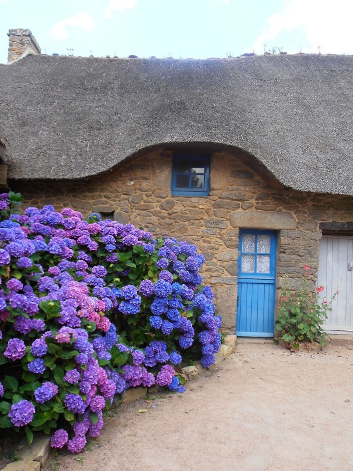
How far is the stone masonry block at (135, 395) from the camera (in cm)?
332.8
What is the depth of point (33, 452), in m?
2.365
